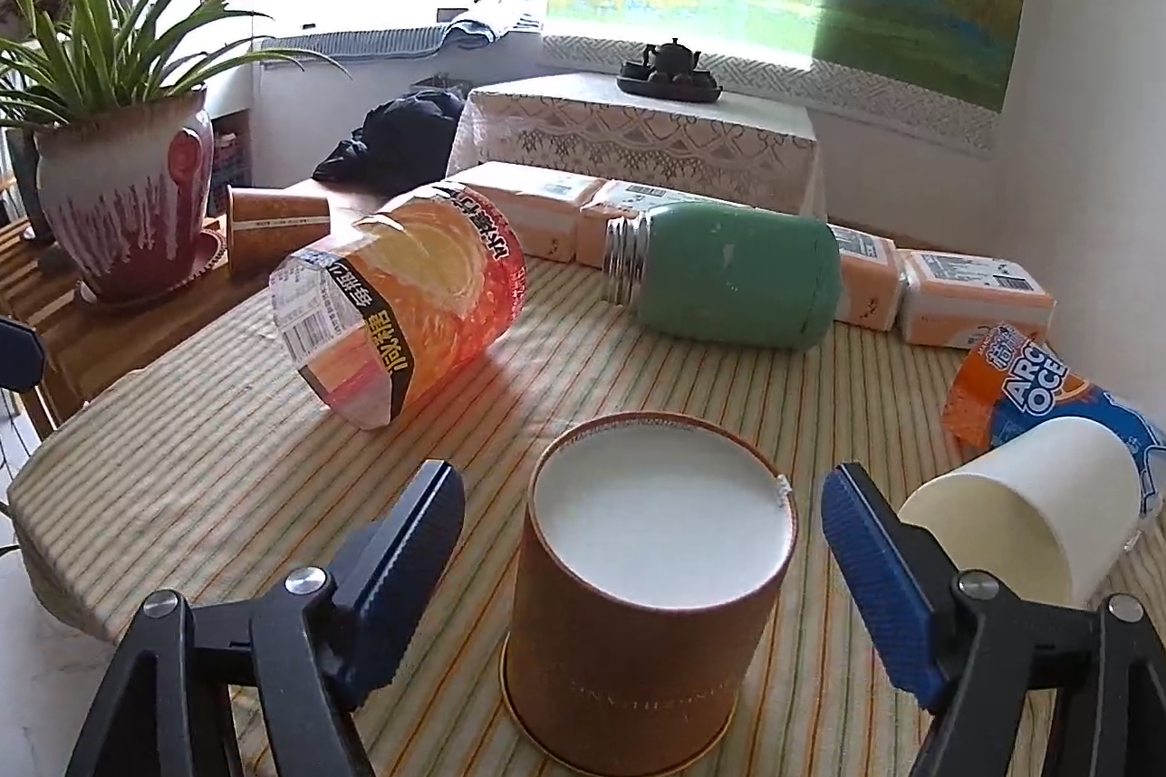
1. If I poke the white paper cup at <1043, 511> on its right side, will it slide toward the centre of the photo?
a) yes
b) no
a
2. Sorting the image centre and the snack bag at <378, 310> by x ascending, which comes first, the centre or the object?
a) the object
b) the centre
a
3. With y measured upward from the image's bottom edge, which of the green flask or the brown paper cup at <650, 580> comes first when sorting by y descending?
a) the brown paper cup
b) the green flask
b
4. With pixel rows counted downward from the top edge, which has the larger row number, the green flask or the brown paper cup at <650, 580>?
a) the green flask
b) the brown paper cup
b
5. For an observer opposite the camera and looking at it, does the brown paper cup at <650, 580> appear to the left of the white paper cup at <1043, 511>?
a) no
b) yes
a
